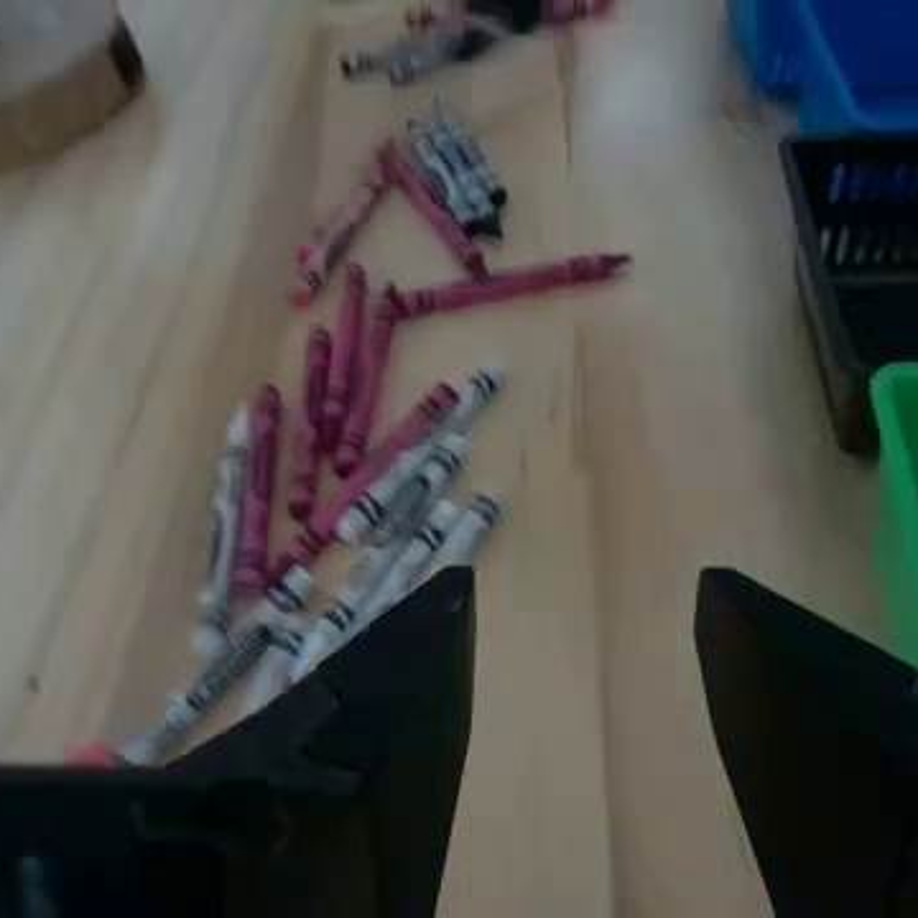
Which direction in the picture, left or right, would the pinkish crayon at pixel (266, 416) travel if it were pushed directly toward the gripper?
Right.
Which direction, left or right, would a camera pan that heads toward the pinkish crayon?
Left.
